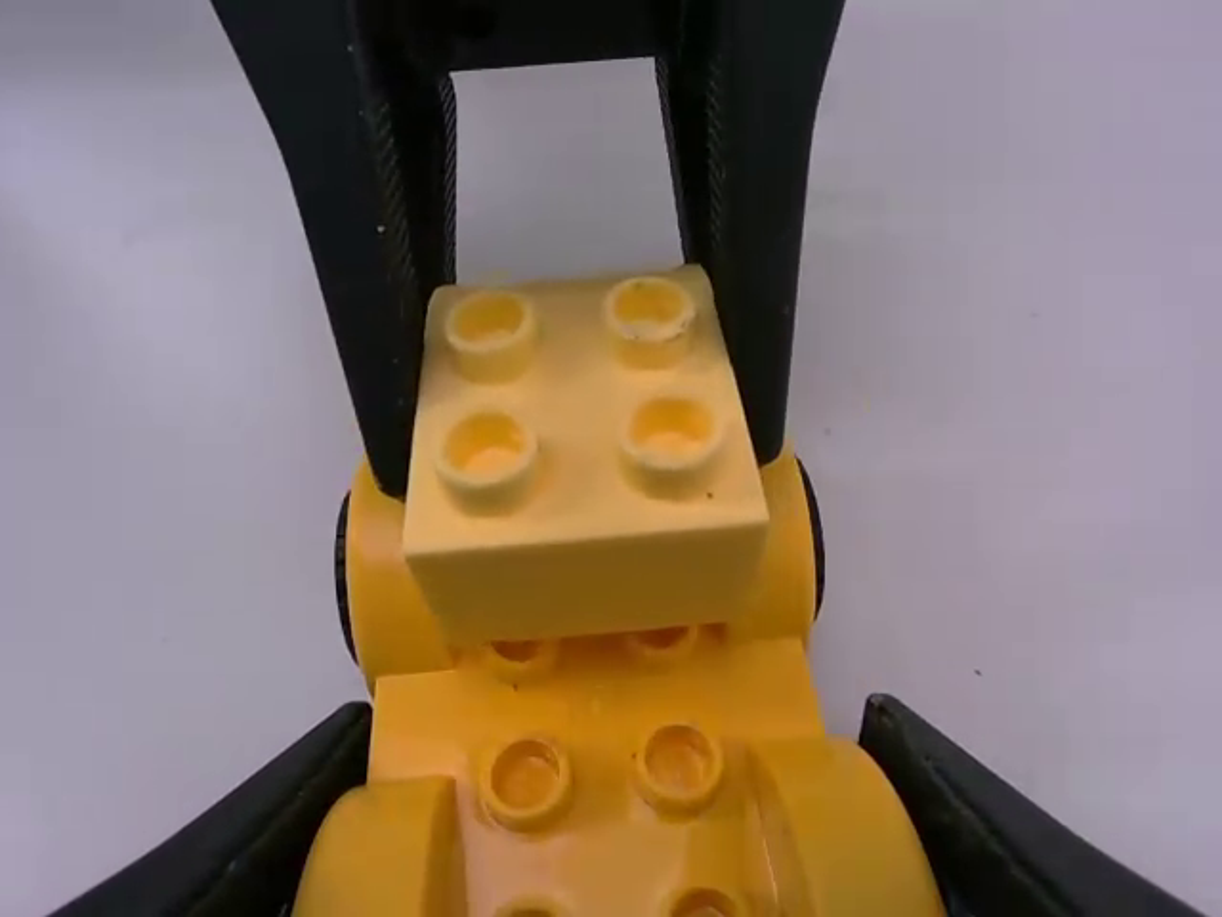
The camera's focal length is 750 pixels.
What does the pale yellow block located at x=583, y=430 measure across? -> 3.3 centimeters.
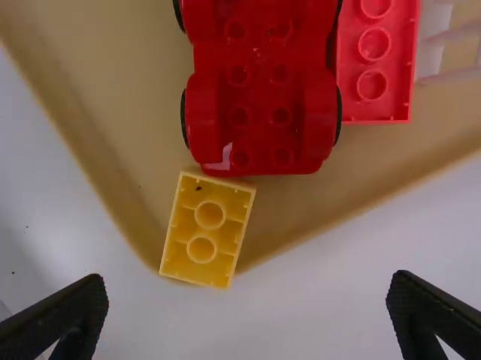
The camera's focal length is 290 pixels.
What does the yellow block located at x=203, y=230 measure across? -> 3.4 centimeters.
